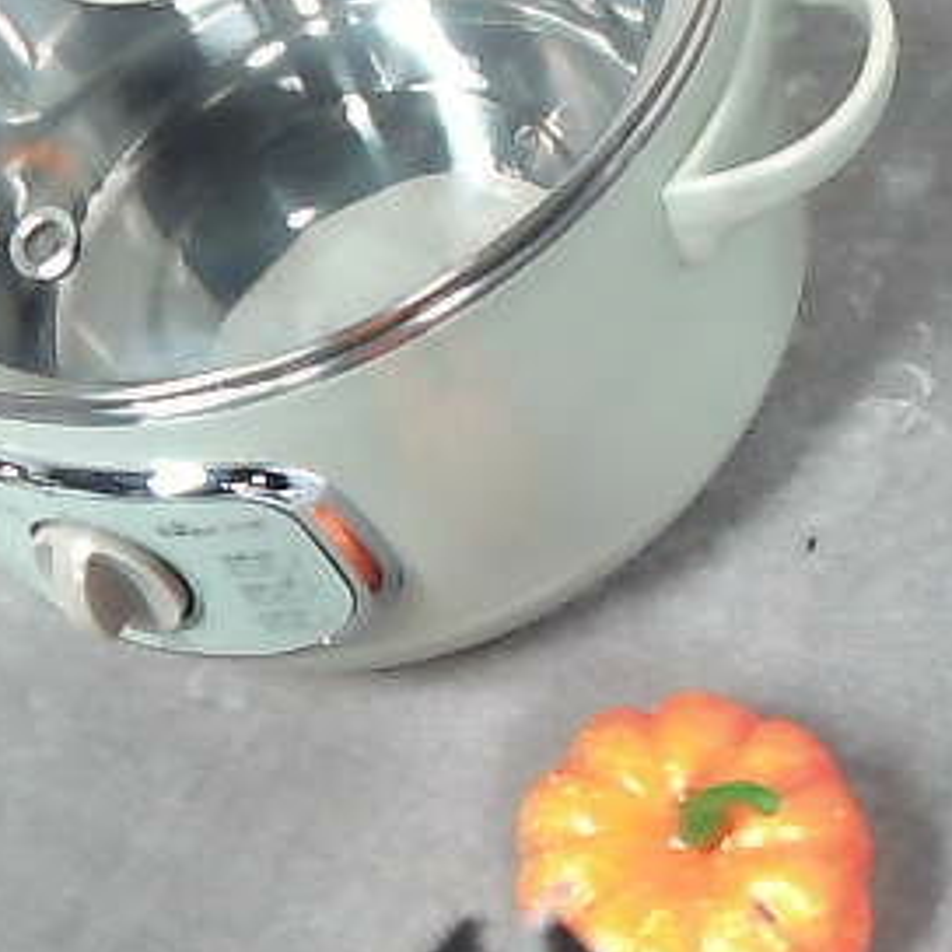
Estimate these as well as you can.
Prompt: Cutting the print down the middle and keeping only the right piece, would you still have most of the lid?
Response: No.

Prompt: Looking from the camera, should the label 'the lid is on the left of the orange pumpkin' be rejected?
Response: No.

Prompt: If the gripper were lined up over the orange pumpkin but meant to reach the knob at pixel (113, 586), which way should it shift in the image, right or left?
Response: Left.

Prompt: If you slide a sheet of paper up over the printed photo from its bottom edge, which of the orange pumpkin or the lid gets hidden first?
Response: The orange pumpkin.

